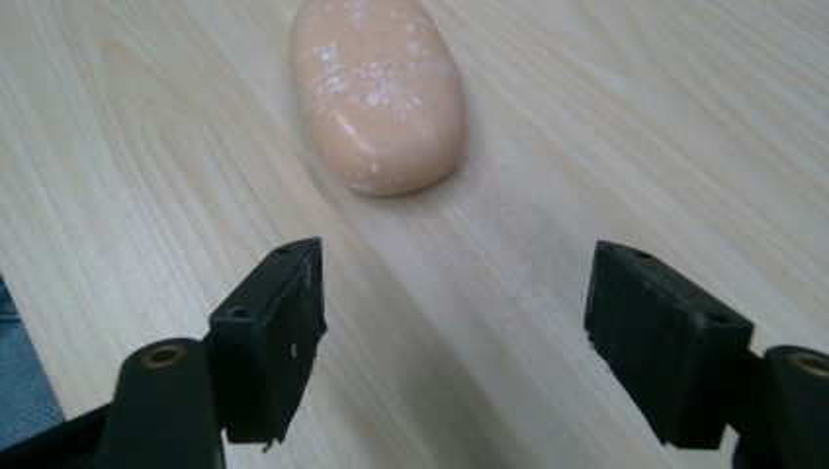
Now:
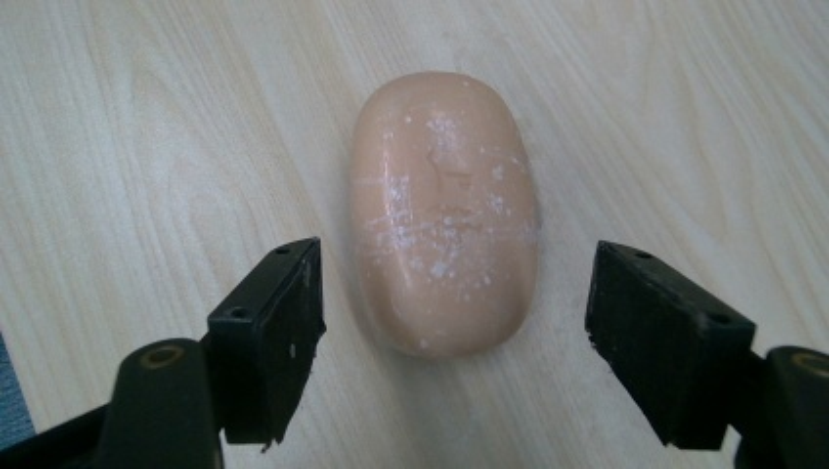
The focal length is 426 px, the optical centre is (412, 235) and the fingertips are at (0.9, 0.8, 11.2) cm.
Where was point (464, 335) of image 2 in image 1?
[408, 150]
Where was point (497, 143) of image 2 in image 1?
[405, 9]
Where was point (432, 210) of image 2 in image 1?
[360, 60]
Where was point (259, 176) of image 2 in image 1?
[218, 101]
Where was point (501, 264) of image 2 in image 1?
[427, 88]
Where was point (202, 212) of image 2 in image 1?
[172, 135]
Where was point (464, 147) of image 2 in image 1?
[378, 14]
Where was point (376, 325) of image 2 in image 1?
[328, 174]
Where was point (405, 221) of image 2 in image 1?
[338, 72]
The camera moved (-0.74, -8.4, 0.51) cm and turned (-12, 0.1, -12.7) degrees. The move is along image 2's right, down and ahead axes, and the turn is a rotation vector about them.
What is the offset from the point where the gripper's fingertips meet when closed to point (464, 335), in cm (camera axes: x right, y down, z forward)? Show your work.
In image 1: (408, 150)
Lens distortion: small
Corrected for the turn = (408, 150) rotated by (12, -0.1, 12.7) degrees = (437, 54)
Shift in y = 54 − 335 = -281 px
Pixels from centre = 54 − 235 = -181 px
Depth = (focal length × move down − pixels from centre × move ahead) ÷ shift = (426 × (-8.4) − (-181) × 0.51) ÷ (-281) = (-3578.4 − (-92.31)) ÷ (-281) = -3486.09 ÷ (-281) = 12.4 cm
Right of the camera = (x − centre x) × depth ÷ focal length = (464 − 412) × 12.4 ÷ 426 = 1.5 cm
Down from the camera = (y − centre y) × depth ÷ focal length = (335 − 235) × 12.4 ÷ 426 = 2.9 cm
Offset = (right, down, depth) − fingertips = (1.5, 2.9, 12.4) − (0.9, 0.8, 11.2) = (0.6, 2.1, 1.2) cm
Would closing now pinch that exact spot? no
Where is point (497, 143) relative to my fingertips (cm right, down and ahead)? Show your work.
In image 1: (405, 9)
Lens distortion: small
Corrected for the turn = (405, 9) rotated by (12, -0.1, 12.7) degrees = (471, -116)
Shift in y = -116 − 143 = -259 px
Pixels from centre = -116 − 235 = -351 px
Depth = (focal length × move down − pixels from centre × move ahead) ÷ shift = (426 × (-8.4) − (-351) × 0.51) ÷ (-259) = (-3578.4 − (-179.01)) ÷ (-259) = -3399.39 ÷ (-259) = 13.1 cm
Right of the camera = (x − centre x) × depth ÷ focal length = (497 − 412) × 13.1 ÷ 426 = 2.6 cm
Down from the camera = (y − centre y) × depth ÷ focal length = (143 − 235) × 13.1 ÷ 426 = -2.8 cm
Offset = (right, down, depth) − fingertips = (2.6, -2.8, 13.1) − (0.9, 0.8, 11.2) = (1.7, -3.6, 1.9) cm
Would closing now pinch that exact spot? no
